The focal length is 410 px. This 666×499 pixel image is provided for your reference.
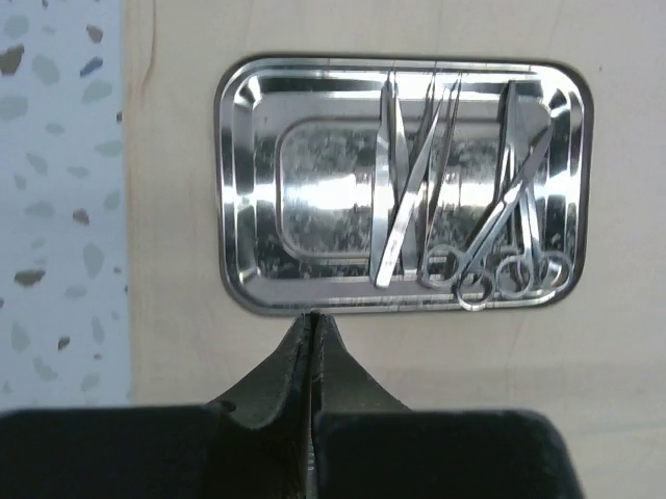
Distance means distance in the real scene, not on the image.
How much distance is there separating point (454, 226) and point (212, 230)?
0.526 ft

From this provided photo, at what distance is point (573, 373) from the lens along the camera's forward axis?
0.973 feet

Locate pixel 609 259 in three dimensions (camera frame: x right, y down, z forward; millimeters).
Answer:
(194, 5, 289)

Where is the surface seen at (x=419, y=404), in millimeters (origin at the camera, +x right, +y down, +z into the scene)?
(58, 109, 290)

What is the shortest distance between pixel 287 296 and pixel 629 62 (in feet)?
0.921

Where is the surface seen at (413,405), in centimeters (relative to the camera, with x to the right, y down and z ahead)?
(5.3, 11.0, 29.0)

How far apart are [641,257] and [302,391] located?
0.309 m

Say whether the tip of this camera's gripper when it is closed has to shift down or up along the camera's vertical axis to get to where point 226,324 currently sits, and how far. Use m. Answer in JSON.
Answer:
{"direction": "down", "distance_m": 0.024}

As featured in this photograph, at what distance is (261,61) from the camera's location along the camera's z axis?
25.1cm

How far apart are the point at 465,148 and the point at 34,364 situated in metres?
0.320

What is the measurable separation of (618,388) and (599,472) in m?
0.068

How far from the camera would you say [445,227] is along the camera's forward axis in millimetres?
273

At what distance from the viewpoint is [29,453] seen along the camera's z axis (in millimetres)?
31

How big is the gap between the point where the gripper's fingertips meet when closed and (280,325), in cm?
13.4

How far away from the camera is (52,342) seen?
10.46 inches

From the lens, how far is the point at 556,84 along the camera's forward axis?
0.265 meters

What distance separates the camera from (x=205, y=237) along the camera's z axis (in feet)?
0.868

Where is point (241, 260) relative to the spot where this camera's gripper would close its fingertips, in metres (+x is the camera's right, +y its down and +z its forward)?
(-0.056, -0.019, 0.117)

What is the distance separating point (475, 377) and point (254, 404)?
0.254 m

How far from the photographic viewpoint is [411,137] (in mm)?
265

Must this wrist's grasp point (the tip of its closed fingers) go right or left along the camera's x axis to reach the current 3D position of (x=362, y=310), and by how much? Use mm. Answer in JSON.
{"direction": "right", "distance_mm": 24}

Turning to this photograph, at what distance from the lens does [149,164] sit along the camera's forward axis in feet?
0.843
